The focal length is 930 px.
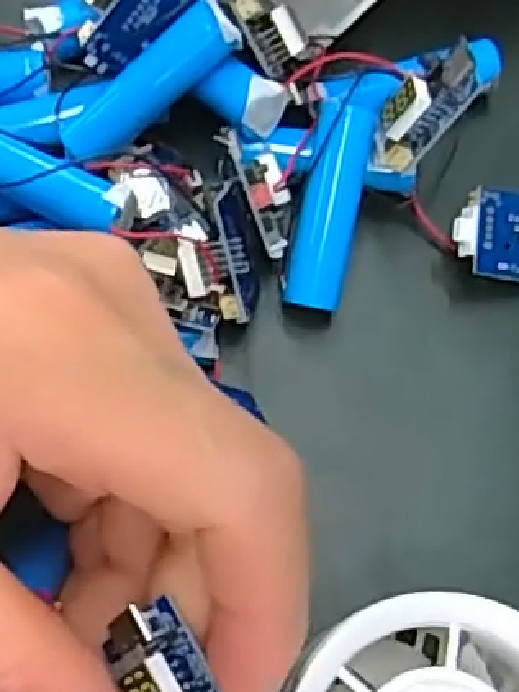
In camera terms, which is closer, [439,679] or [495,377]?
[439,679]

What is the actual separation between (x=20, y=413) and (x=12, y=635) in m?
0.04

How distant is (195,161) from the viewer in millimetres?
242

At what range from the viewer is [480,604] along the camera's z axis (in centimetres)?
16.5

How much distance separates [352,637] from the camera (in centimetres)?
16.5

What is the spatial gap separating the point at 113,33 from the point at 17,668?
0.15 metres

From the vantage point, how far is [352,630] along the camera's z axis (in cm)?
16.5

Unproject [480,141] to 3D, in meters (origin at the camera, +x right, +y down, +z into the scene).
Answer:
(0.060, -0.056, 0.259)

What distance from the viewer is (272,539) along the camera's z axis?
13.2cm

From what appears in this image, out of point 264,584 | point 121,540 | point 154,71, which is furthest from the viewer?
point 154,71

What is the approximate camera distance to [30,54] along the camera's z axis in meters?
0.24

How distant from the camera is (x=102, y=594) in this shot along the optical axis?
0.551ft

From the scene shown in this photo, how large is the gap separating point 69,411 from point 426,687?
89mm

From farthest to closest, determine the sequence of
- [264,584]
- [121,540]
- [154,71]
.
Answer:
[154,71] > [121,540] > [264,584]

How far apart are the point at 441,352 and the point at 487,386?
1.5cm

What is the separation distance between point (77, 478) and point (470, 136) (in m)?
0.17

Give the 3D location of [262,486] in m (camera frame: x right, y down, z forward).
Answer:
(0.000, 0.020, 0.131)

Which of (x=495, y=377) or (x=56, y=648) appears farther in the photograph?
(x=495, y=377)

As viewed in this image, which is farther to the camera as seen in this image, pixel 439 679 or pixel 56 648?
pixel 439 679

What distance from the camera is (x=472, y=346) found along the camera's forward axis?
243mm

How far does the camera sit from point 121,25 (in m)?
0.23

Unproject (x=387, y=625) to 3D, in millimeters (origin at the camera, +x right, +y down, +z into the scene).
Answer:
(23, 51, 167)
